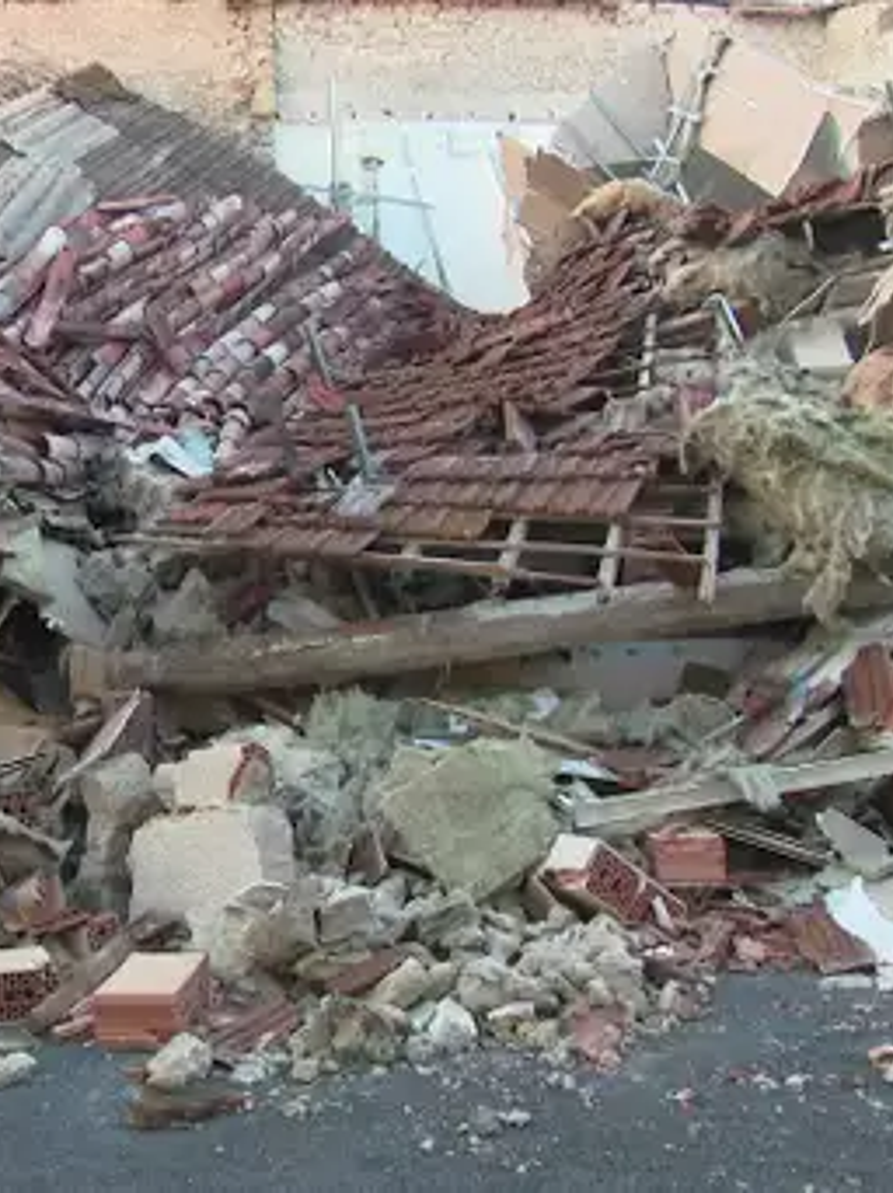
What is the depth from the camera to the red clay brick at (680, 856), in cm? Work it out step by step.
Edge pixels: (643, 850), (727, 850)
True span across the line of sight: about 33.3 cm
Apparent span = 727 - 643 = 84 px
Focal length: about 1580 px
Depth = focal length * true span / apparent span = 1580 * 33.3 / 84 = 626.4 cm
